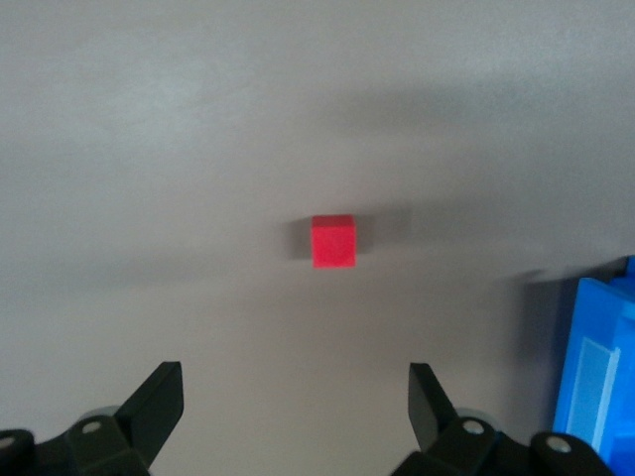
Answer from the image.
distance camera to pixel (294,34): 28.6 cm
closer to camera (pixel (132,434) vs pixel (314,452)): pixel (132,434)
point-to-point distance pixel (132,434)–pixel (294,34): 27.7 cm
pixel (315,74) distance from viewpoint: 29.5 cm
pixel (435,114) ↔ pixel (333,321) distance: 20.3 cm
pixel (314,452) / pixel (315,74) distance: 37.8 cm
